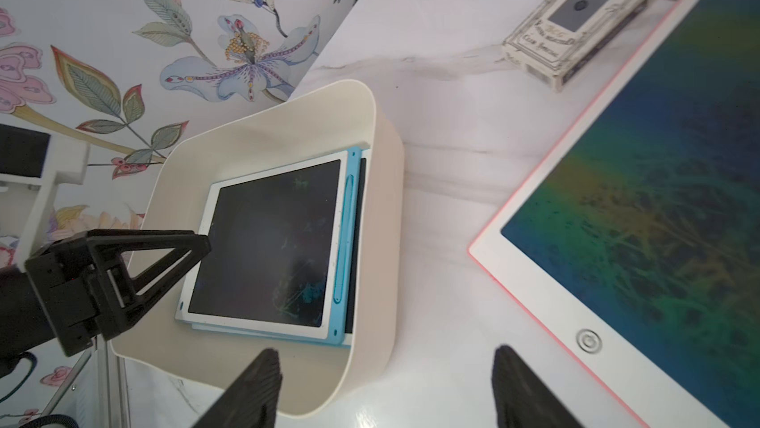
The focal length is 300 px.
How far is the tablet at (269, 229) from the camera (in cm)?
33.9
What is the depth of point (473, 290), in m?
0.237
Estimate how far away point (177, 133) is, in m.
0.440
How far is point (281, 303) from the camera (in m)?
0.316
